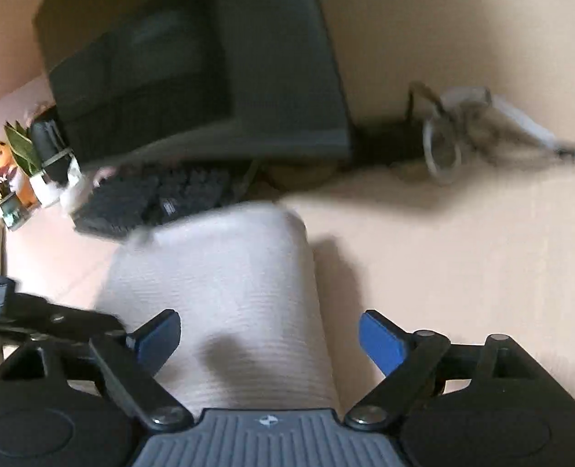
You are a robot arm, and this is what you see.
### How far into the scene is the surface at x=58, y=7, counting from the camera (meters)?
0.414

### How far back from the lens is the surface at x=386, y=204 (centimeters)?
32.7

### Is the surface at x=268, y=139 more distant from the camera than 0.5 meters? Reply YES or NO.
NO.

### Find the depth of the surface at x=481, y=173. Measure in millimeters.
315

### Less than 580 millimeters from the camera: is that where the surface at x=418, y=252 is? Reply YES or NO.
YES.

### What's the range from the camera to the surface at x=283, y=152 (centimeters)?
27.4

